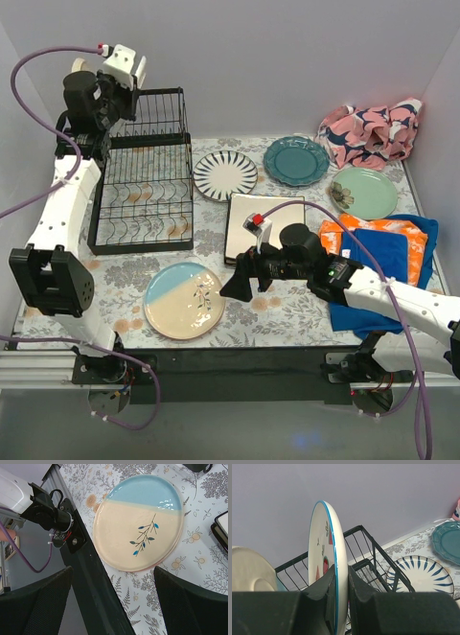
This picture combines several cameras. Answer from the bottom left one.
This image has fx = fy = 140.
Input: From the TCP, which is closer: the blue-and-cream plate at [139, 522] or the black edge rail at [96, 599]?
Output: My pick is the blue-and-cream plate.
Input: From the tips of the fingers, how far is it to the black motor housing at [53, 517]?
Output: That's about 28.3 cm.
